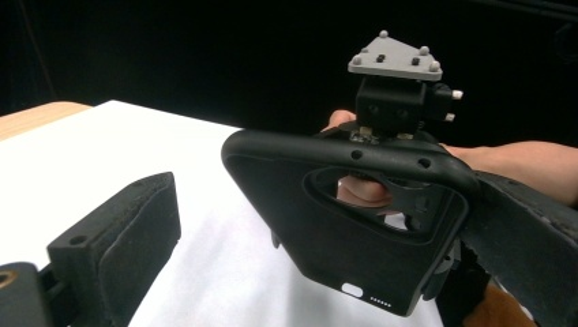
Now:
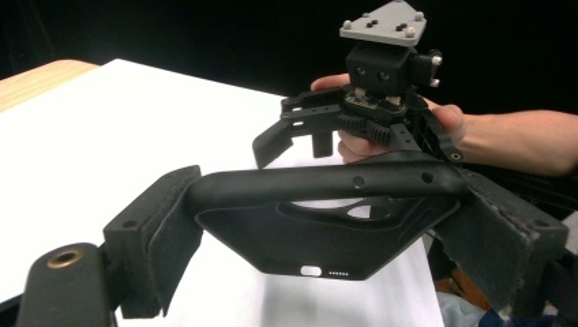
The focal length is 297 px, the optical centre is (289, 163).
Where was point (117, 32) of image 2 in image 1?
[118, 76]
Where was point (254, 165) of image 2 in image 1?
[244, 205]
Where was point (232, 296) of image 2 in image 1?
out of view
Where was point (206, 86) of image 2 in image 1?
[200, 126]
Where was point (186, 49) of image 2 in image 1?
[183, 94]
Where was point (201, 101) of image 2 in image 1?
[193, 140]
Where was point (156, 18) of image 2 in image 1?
[156, 64]
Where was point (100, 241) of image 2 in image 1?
hidden
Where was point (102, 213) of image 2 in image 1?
hidden
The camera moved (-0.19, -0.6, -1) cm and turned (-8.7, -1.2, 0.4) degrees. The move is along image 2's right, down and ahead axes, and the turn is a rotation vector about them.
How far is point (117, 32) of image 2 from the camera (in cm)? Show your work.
Match in image 1: (118, 76)
Lens distortion: small
Without the rotation = (118, 76) rotated by (8.7, 1.2, -0.4) degrees = (116, 27)
Shift in y = 27 − 32 = -5 px, too small to triangulate
Depth by eye ≈ 105.0 cm
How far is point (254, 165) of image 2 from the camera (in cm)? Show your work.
Match in image 1: (244, 205)
Lens distortion: small
Without the rotation = (244, 205) rotated by (8.7, 1.2, -0.4) degrees = (251, 160)
Shift in y = 160 − 165 = -5 px, too small to triangulate
Depth by eye ≈ 35.2 cm
